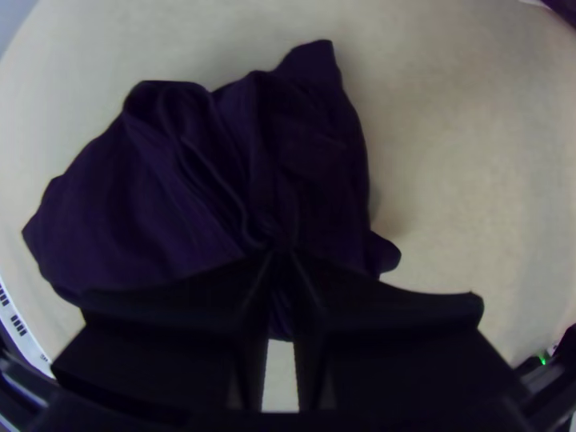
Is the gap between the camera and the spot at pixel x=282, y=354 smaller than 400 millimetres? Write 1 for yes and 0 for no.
1

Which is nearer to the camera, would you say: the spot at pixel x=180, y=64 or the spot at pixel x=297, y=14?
The spot at pixel x=297, y=14.

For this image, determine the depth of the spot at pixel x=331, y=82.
147 millimetres.

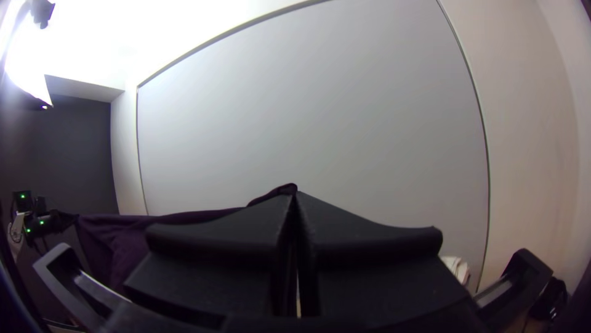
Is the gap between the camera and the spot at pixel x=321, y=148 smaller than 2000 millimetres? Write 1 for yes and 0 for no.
1

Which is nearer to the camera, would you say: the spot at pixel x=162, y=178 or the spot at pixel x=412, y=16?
The spot at pixel x=412, y=16.

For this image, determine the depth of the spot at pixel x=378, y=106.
729 millimetres.

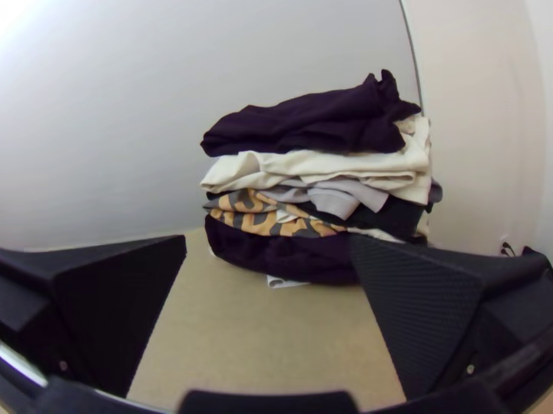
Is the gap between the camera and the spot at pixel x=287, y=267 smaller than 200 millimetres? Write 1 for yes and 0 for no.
0

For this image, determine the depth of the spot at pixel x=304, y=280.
310 millimetres.

